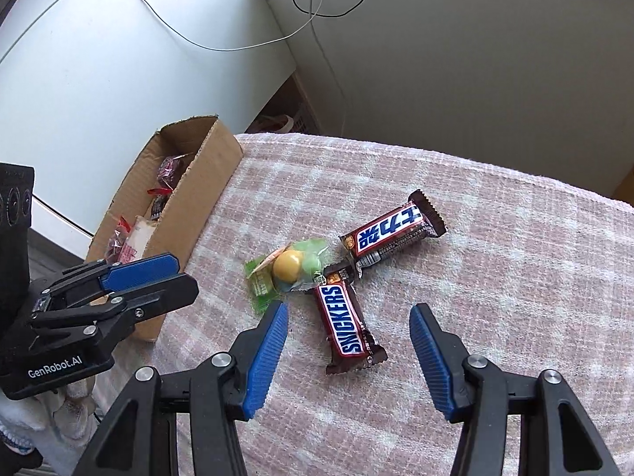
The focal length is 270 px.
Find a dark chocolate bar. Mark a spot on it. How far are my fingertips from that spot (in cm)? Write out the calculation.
Where the fingertips would meet: pixel (348, 313), depth ≈ 12.9 cm
Dark chocolate bar: pixel (416, 220), depth ≈ 19.1 cm
Ahead = object depth - fingertip depth = 19.1 - 12.9 = 6.2 cm
Right of the fingertips ≈ 5.0 cm
Down from the fingertips ≈ -5.0 cm
Total distance = sqrt(ahead^2 + right^2 + down^2) = sqrt(6.2^2 + 5.0^2 + (-5.0)^2) = 9.4 cm
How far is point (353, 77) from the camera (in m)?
0.59
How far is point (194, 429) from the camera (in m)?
0.05
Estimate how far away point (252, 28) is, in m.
0.46
